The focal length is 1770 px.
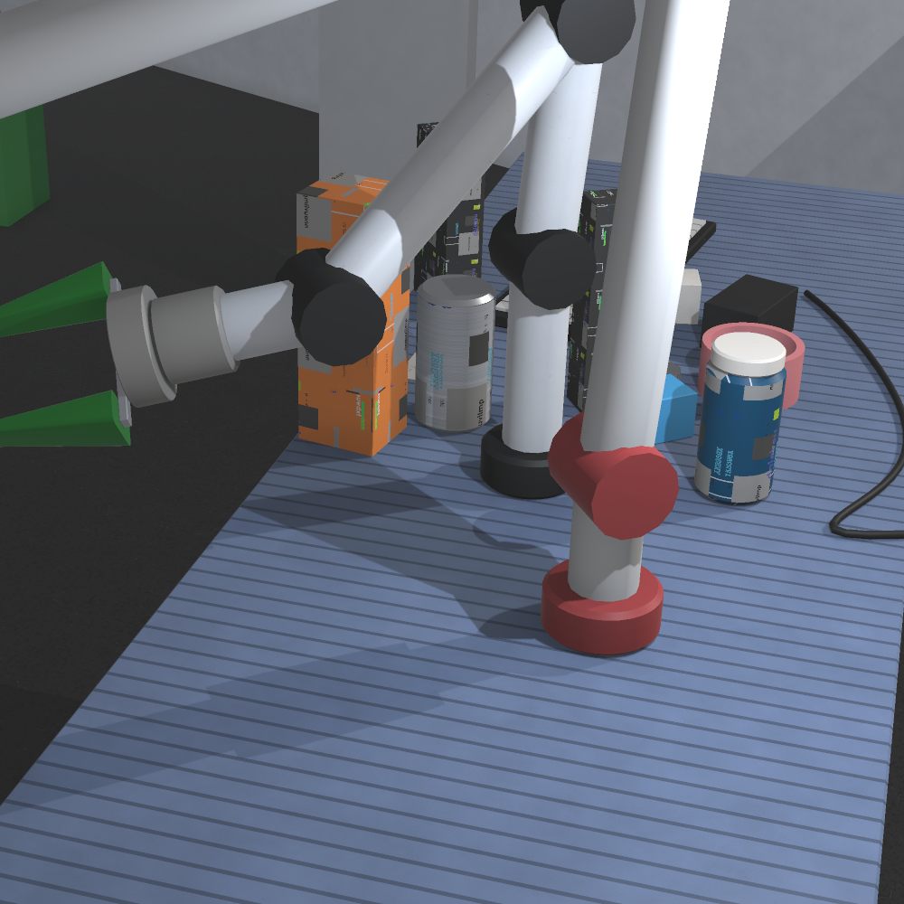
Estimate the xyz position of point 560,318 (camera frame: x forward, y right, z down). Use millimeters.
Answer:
(1356, 83, -102)

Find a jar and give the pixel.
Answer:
[740,418]

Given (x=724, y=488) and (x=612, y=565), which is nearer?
(x=612, y=565)

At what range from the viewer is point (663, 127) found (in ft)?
3.488

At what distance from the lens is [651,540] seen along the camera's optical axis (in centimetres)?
135.5

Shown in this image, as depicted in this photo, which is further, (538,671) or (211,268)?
(211,268)

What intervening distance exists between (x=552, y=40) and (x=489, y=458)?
0.341 m

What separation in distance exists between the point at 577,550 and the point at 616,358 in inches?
5.80

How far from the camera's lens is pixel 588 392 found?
3.811ft

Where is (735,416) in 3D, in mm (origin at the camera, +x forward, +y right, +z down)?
(1367, 219, -28)

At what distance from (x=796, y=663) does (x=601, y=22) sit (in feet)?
1.536

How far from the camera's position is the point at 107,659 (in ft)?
9.221

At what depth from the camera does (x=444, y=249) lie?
5.556 ft

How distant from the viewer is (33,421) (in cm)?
118.8

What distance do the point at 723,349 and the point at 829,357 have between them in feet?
1.122

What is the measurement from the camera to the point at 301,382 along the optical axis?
146.3cm

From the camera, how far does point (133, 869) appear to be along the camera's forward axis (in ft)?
3.297

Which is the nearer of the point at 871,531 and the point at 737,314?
the point at 871,531
